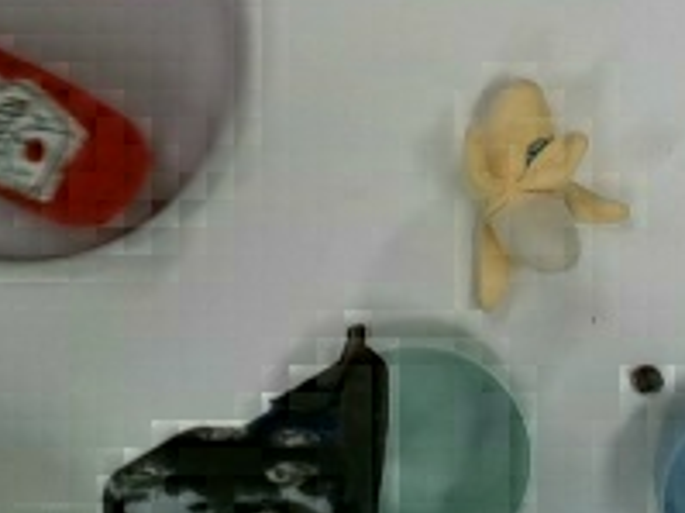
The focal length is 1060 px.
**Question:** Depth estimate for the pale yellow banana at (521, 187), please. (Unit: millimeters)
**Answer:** 599 millimeters.

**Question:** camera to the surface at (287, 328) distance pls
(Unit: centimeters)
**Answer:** I'd estimate 60.2 centimeters.

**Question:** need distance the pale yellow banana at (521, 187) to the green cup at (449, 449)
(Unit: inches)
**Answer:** I get 6.0 inches.

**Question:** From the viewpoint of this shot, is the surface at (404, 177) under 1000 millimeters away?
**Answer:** yes

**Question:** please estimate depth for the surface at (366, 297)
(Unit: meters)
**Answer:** 0.602 meters or so.

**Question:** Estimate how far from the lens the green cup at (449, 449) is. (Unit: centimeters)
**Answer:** Depth: 60.0 centimeters.

